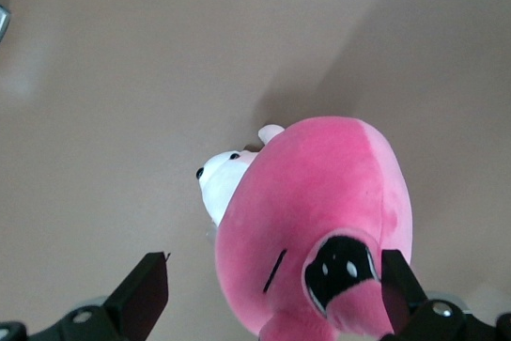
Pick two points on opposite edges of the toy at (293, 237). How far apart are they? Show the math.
True size: about 13.7 cm
Edge pixels: (215, 252), (411, 215)
Size in the image = sqrt((411 - 215)^2 + (252 - 215)^2) = 199 px
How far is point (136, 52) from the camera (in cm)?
50.7
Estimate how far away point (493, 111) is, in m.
0.506
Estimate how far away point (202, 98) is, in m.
0.523
